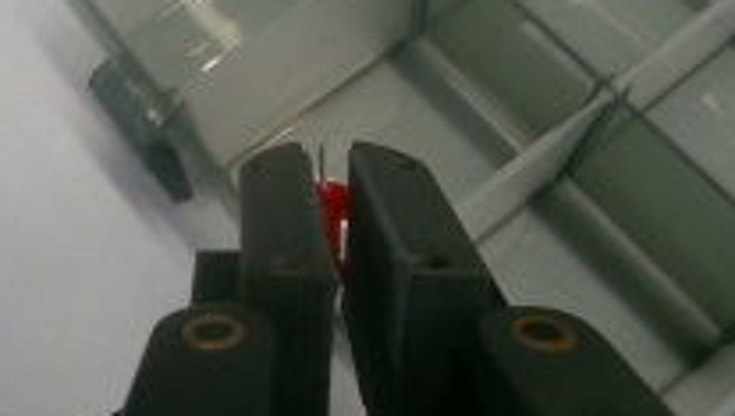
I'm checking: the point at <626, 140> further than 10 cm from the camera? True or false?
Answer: true
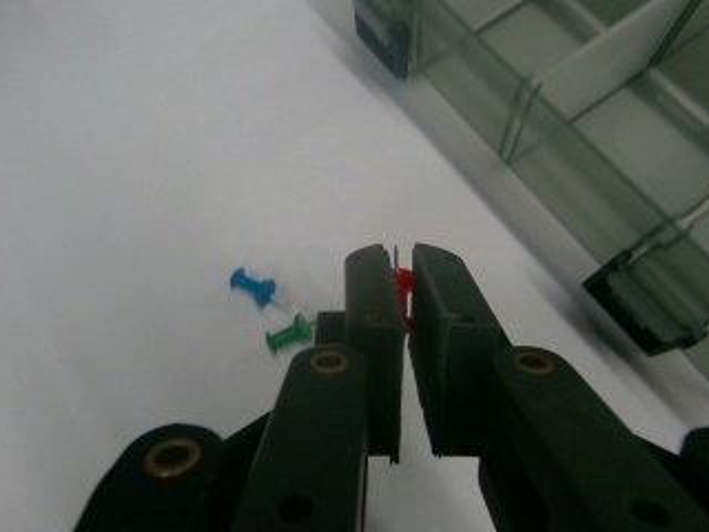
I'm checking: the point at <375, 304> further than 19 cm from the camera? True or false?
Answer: false
